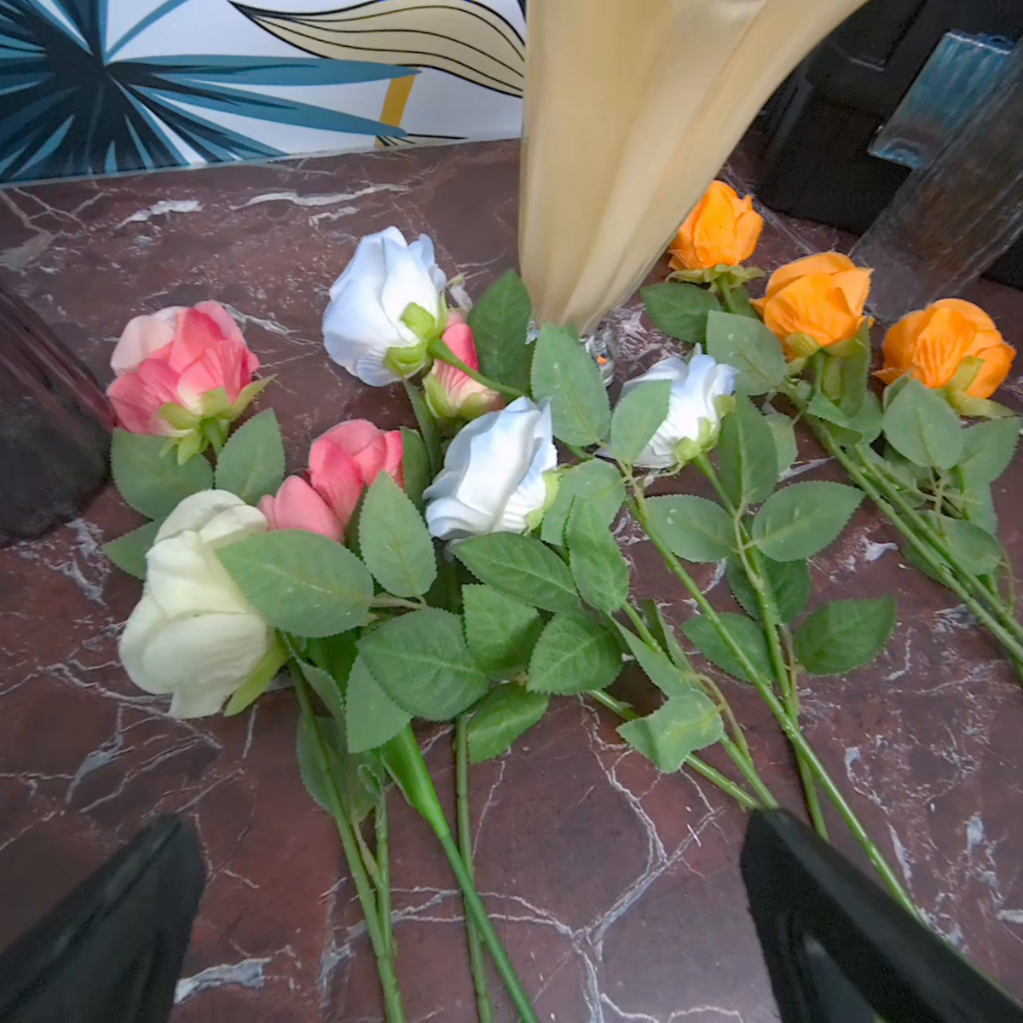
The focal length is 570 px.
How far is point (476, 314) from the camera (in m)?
0.321
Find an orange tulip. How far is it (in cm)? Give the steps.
Position in the image: (946, 332)
Edge pixels: (941, 388), (957, 299)
Size in pixels = sqrt((957 - 941)^2 + (388 - 299)^2) = 90 px
Real size: about 5.8 cm
Distance = focal length * real size / size in pixels = 570 * 5.8 / 90 = 36.7 cm
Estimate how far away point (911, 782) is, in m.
0.291
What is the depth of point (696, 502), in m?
0.330
